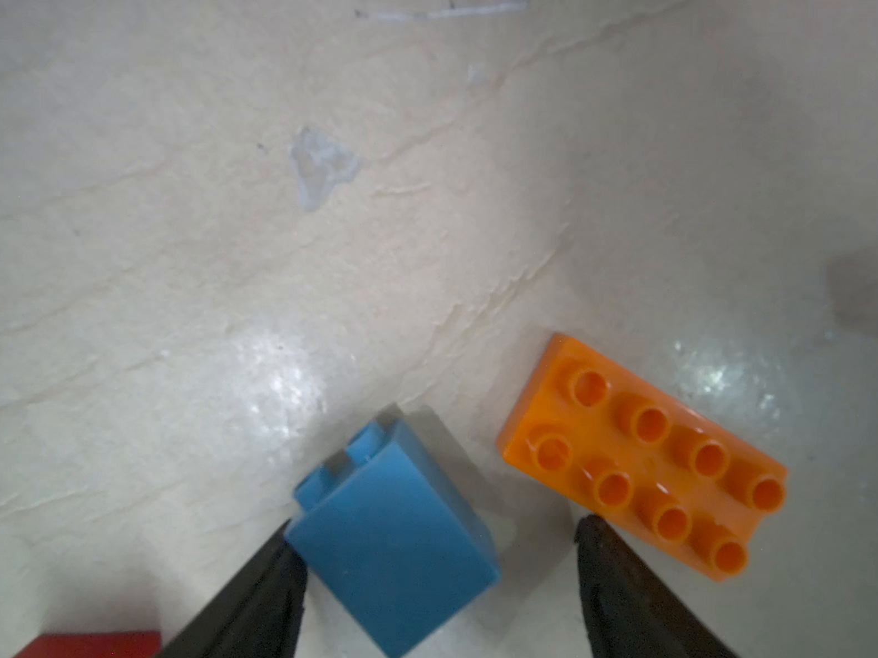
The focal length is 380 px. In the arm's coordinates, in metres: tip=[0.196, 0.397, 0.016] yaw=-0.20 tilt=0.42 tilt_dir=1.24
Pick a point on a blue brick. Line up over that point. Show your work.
Blue brick: at (388, 532)
Where the gripper would land: (445, 545)
Gap right in the picture ≈ -0.013 m
Gap up in the picture ≈ 0.011 m
Picture right, in the arm's axes = (cos(yaw), sin(yaw)) = (cos(-0.20), sin(-0.20)) = (0.980, -0.199)
Picture up, in the arm's axes = (-sin(yaw), cos(yaw)) = (0.199, 0.980)
Move = gap right * picture right + gap up * picture up = -0.013 * (0.980, -0.199) + 0.011 * (0.199, 0.980) = (-0.011, 0.013) m
New position = tip + move = (0.196, 0.397) + (-0.011, 0.013) = (0.185, 0.410) m
Distance to move = sqrt((-0.011)^2 + 0.013^2) = 0.017 m
Already lined up (within 0.02 m)? 0.017 < 0.02, so yes
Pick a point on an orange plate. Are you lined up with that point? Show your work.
Orange plate: at (595, 432)
Where the gripper would land: (445, 545)
Gap right in the picture ≈ 0.035 m
Gap up in the picture ≈ 0.029 m
Picture right, in the arm's axes = (cos(yaw), sin(yaw)) = (cos(-0.20), sin(-0.20)) = (0.980, -0.199)
Picture up, in the arm's axes = (-sin(yaw), cos(yaw)) = (0.199, 0.980)
Move = gap right * picture right + gap up * picture up = 0.035 * (0.980, -0.199) + 0.029 * (0.199, 0.980) = (0.040, 0.021) m
New position = tip + move = (0.196, 0.397) + (0.040, 0.021) = (0.236, 0.418) m
Distance to move = sqrt(0.040^2 + 0.021^2) = 0.045 m
Lined up (within 0.02 m)? 0.045 >= 0.02, so no
